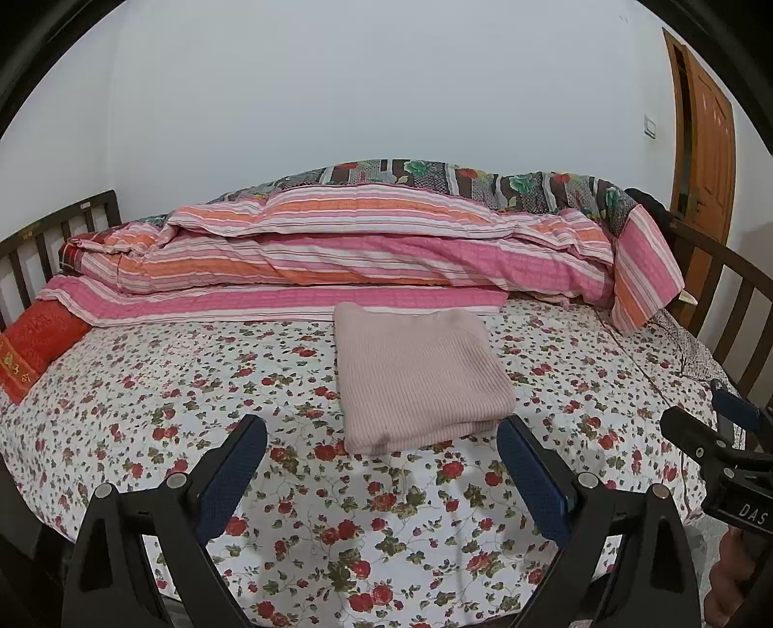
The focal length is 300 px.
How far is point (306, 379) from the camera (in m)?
0.406
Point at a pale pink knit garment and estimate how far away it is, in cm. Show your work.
Position in the image: (420, 380)
Edges: (338, 379), (503, 369)
Apparent span = sqrt((503 - 338)**2 + (379 - 369)**2) = 165 px
Actual span ~ 20.2 cm
Depth = focal length * actual span / apparent span = 300 * 20.2 / 165 = 36.7 cm
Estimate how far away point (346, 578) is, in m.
0.193
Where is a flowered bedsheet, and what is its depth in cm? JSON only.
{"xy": [425, 537], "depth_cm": 22.5}
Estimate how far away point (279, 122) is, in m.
0.685
